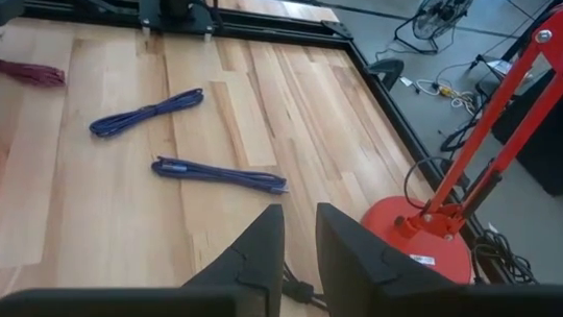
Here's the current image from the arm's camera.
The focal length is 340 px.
foreground pick, pixel 65,179 vs pixel 418,84 = Pixel 65,179
depth reading for pixel 180,193 = 0.40 meters
pixel 126,144 range from camera = 0.42 meters
depth of pixel 374,4 = 3.41 meters
